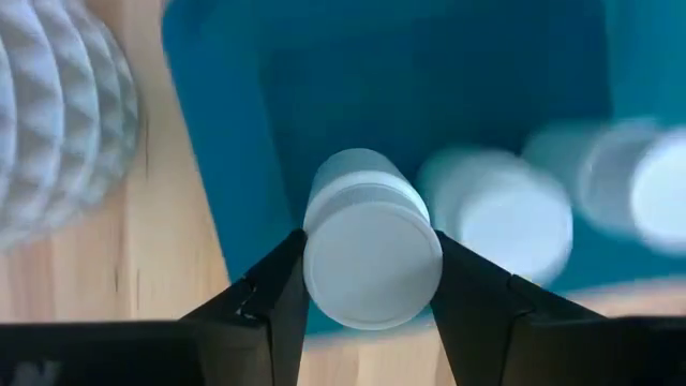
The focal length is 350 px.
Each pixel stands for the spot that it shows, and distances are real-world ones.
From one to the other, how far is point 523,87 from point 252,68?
5.20 inches

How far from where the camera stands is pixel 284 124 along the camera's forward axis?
17.6 centimetres

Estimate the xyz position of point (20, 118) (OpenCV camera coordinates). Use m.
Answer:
(-0.102, -0.023, 0.110)

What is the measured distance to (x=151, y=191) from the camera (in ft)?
0.610

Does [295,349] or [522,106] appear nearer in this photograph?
[295,349]

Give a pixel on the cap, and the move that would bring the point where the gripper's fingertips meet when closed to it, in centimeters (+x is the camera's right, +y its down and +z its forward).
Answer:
(321,232), offset (-1.5, -0.8, -2.4)

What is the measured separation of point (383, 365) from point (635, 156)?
158mm

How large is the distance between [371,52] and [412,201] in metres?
0.101

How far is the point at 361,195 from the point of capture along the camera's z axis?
9.0cm

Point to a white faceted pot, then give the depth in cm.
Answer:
(54, 118), 12.2 cm

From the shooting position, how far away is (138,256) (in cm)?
19.3

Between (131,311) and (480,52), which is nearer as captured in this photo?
(480,52)

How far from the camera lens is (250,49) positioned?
0.170 m

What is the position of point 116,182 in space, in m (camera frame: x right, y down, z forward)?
(-0.115, -0.004, 0.177)

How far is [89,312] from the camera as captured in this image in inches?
7.91

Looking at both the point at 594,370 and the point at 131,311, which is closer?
the point at 594,370

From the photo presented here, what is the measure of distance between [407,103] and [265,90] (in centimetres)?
7.1

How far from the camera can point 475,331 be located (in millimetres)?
73

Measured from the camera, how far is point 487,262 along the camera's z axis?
82 millimetres
